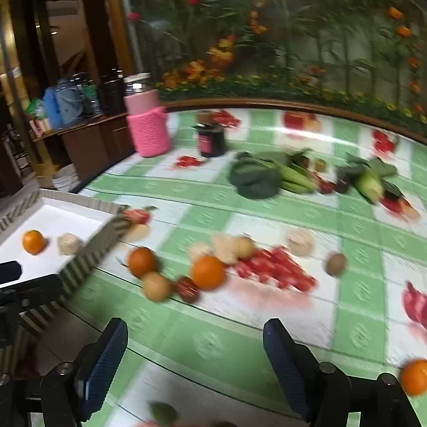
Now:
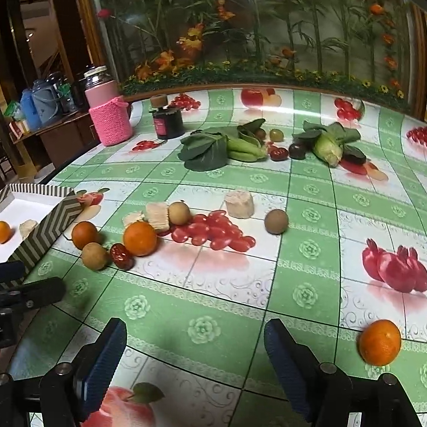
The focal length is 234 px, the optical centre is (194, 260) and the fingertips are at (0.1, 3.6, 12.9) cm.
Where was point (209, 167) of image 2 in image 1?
[262, 196]
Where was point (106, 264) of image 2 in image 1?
[169, 295]
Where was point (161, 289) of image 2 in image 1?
[231, 327]
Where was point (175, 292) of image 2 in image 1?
[245, 331]
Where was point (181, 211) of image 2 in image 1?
[248, 246]
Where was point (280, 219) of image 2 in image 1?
[340, 262]
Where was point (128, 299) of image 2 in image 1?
[198, 337]
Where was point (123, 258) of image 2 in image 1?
[193, 293]
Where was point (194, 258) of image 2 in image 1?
[261, 296]
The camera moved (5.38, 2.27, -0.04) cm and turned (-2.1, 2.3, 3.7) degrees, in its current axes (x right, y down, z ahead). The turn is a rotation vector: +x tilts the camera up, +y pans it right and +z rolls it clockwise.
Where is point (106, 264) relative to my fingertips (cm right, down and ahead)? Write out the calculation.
Match in image 1: (169, 295)
Lens distortion: small
Corrected for the turn = (169, 295) rotated by (2.1, -2.3, -3.7) degrees = (162, 288)
Parallax in x = 162 - 106 = 56 px
Pixels from centre = 162 - 194 = -32 px
Depth = (focal length · move right - pixels from centre · move ahead) / parallax = (234 · 5.38 - (-32) · (-0.04)) / 56 = (1258.92 - 1.28) / 56 = 1257.64 / 56 = 22.5 cm
Right of the camera ≈ -8.8 cm
Down from the camera ≈ 0.4 cm
From the fingertips = (right, down, depth) - fingertips = (-8.8, 0.4, 22.5) - (0.1, 3.6, 12.9) = (-8.9, -3.2, 9.6) cm
If I closed now, would that point be between the fingertips? no
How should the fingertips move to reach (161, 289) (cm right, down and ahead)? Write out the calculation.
Match in image 1: (231, 327)
Lens distortion: small
Corrected for the turn = (231, 327) rotated by (2.1, -2.3, -3.7) degrees = (225, 315)
Parallax in x = 225 - 161 = 64 px
Pixels from centre = 225 - 194 = 31 px
Depth = (focal length · move right - pixels from centre · move ahead) / parallax = (234 · 5.38 - 31 · (-0.04)) / 64 = (1258.92 - (-1.24)) / 64 = 1260.16 / 64 = 19.7 cm
Right of the camera = (x - centre x) · depth / focal length = (161 - 194) · 19.7 / 234 = -2.8 cm
Down from the camera = (y - centre y) · depth / focal length = (289 - 260) · 19.7 / 234 = 2.4 cm
From the fingertips = (right, down, depth) - fingertips = (-2.8, 2.4, 19.7) - (0.1, 3.6, 12.9) = (-2.9, -1.2, 6.8) cm
If I closed now, would that point be between the fingertips? no
